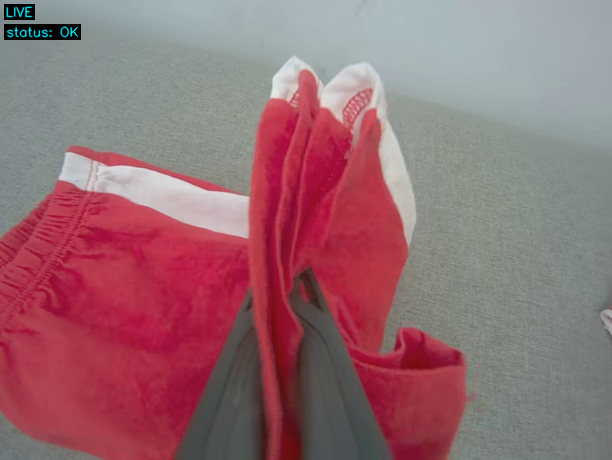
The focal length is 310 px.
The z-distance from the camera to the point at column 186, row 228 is 18.3 cm.
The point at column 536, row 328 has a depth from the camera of 19.7 cm.
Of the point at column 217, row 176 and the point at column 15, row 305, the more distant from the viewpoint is the point at column 217, row 176.
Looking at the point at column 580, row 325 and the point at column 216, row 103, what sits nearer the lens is the point at column 580, row 325.
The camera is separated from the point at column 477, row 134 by 28.3 cm.
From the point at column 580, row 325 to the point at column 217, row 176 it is 26.6 cm.
